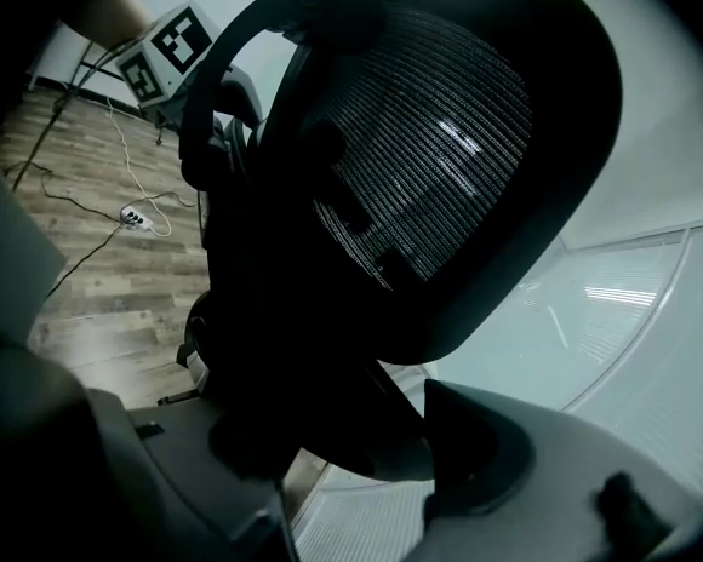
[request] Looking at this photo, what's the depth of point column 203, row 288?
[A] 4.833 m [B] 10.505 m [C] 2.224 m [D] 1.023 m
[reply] D
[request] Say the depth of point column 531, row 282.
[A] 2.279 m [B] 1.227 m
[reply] B
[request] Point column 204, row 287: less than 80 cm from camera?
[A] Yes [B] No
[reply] B
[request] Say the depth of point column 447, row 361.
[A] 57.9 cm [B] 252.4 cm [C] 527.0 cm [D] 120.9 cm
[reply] D
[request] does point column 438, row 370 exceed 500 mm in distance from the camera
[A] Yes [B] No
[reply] A
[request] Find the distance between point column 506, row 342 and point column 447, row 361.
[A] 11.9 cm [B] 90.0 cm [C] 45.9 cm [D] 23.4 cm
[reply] C
